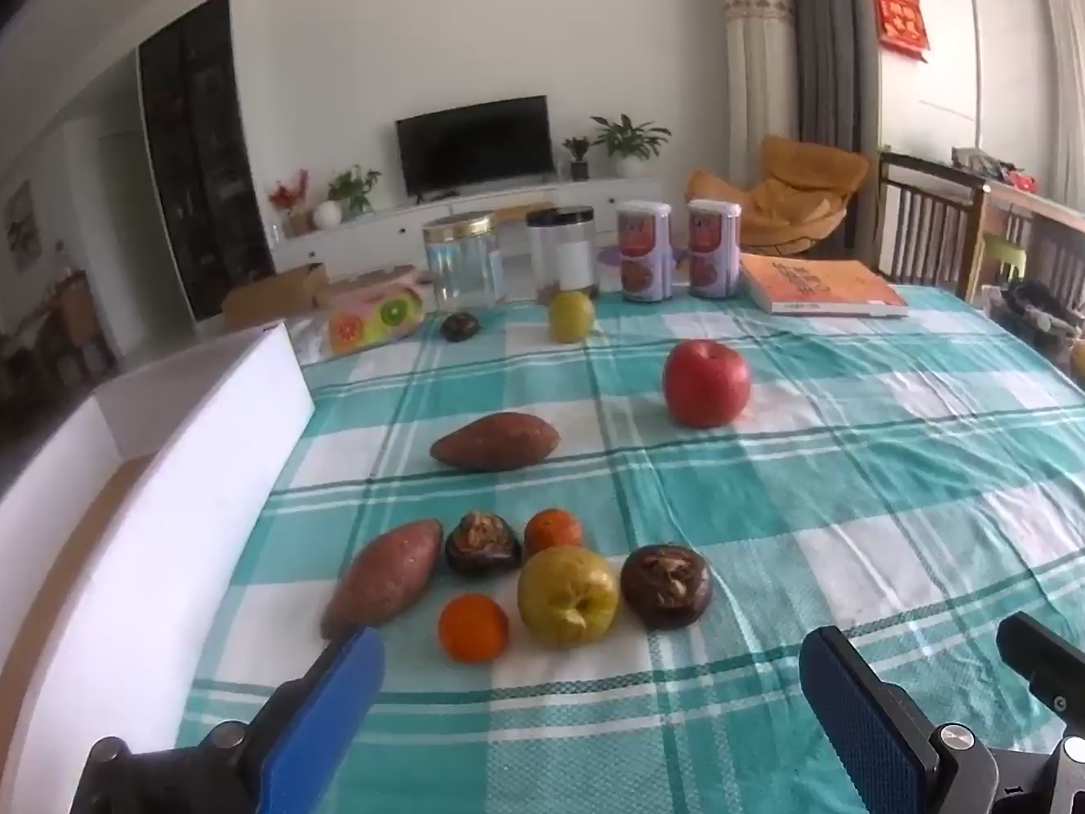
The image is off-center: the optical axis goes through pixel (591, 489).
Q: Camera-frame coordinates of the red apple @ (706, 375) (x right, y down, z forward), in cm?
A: (8.2, -7.5, 33.9)
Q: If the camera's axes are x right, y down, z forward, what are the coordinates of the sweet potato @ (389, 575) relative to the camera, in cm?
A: (-10.4, 4.8, 24.5)
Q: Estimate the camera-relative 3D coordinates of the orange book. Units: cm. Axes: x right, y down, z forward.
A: (23.4, -23.6, 54.4)
